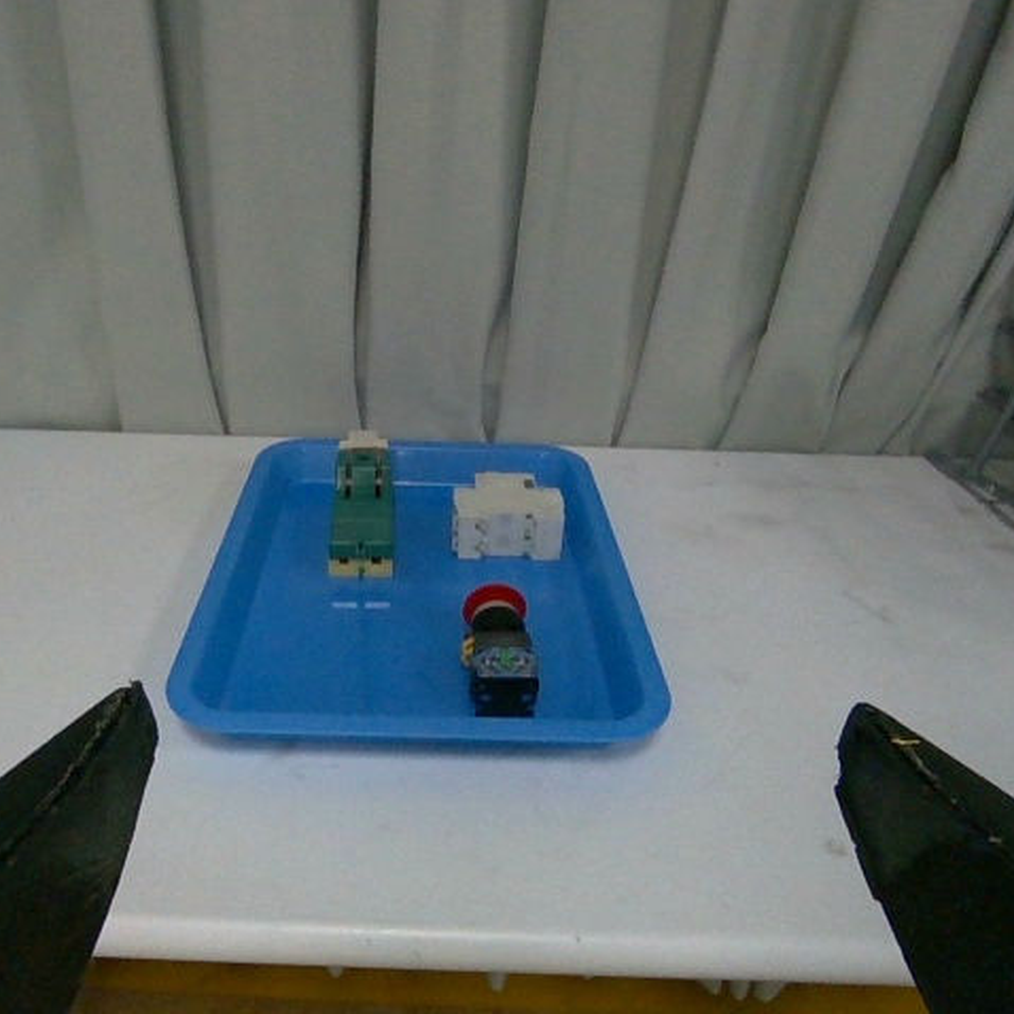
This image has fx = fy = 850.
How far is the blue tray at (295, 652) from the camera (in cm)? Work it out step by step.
True span: about 25.9 cm
Edge pixels: (207, 586), (635, 598)
Span in the image = sqrt((635 - 207)^2 + (598 - 586)^2) = 428 px
Distance = focal length * true span / span in the image = 850 * 25.9 / 428 = 51.4 cm
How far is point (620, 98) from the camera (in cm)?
59.5
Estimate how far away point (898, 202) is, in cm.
63.2
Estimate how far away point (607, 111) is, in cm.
60.1
